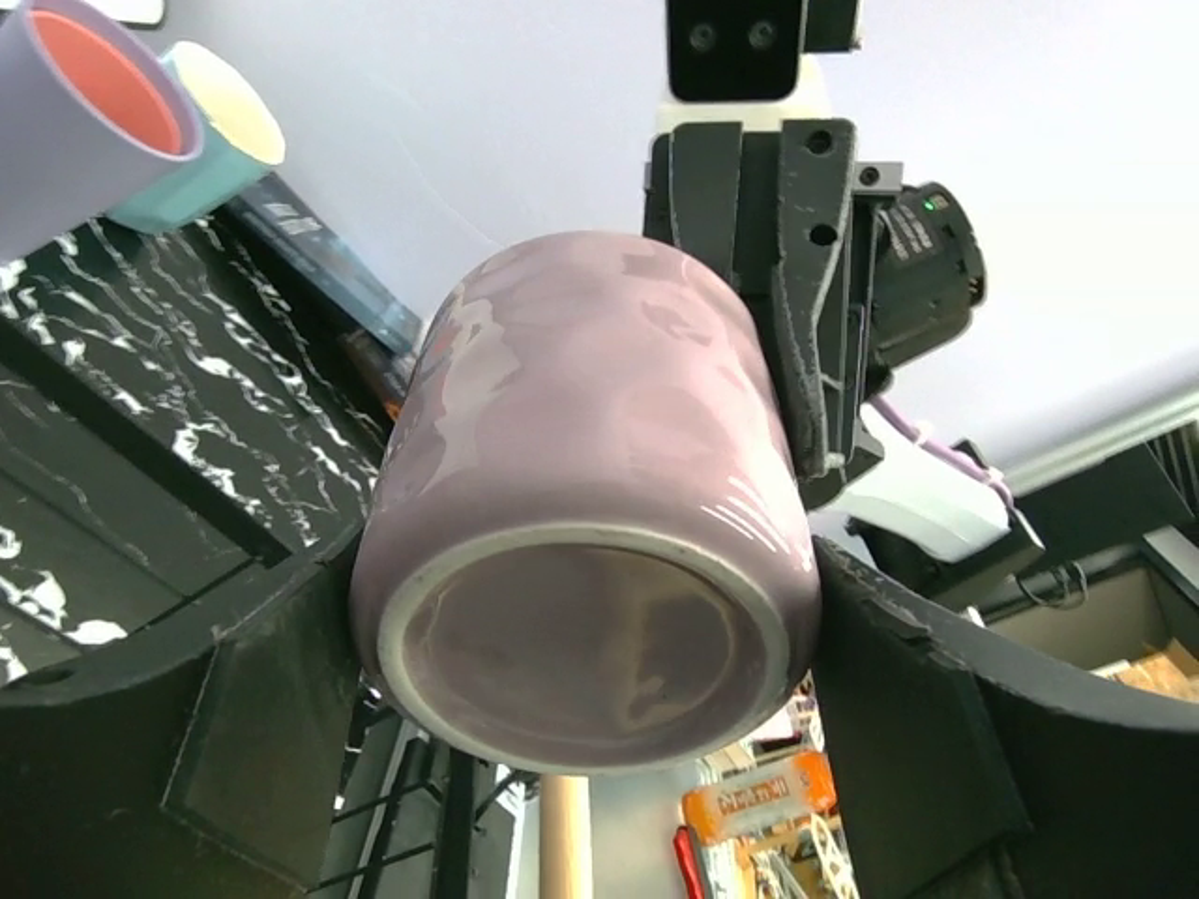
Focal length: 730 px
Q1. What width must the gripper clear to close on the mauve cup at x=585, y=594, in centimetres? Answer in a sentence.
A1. Edge to edge, the mauve cup at x=585, y=594 spans 7.2 centimetres.

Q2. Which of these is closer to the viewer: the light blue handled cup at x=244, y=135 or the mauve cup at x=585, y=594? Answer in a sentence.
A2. Out of the light blue handled cup at x=244, y=135 and the mauve cup at x=585, y=594, closest to the camera is the mauve cup.

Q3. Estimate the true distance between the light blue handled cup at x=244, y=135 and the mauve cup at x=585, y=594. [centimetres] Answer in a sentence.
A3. The light blue handled cup at x=244, y=135 and the mauve cup at x=585, y=594 are 47.7 centimetres apart.

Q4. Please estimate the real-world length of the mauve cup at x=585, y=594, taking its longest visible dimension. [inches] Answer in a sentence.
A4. Measured along its longest side, the mauve cup at x=585, y=594 is about 4.3 inches.

